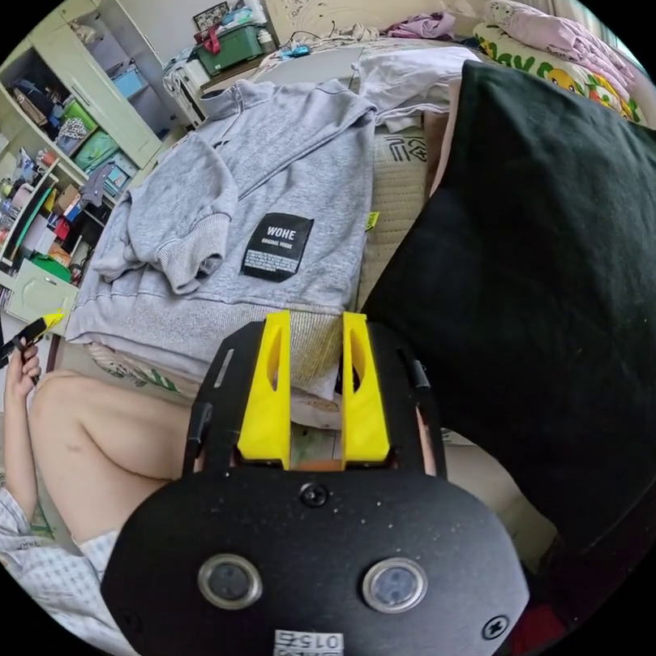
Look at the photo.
From the lens, point column 338, row 304 is about 19.4 cm away.
From the camera's viewpoint, the farther of point column 402, row 302 and point column 139, row 361 is point column 139, row 361.
The photo places point column 246, row 373 at a depth of 8.1 cm.
A string stretched from point column 338, row 304 to point column 362, row 263 would measure 7.2 cm.
The range from the camera to point column 362, row 263 is 23.9 cm.
Along the camera's viewing axis, point column 464, row 371 is 13.3 cm out.
Point column 280, row 518 sits 4.0 cm from the camera.
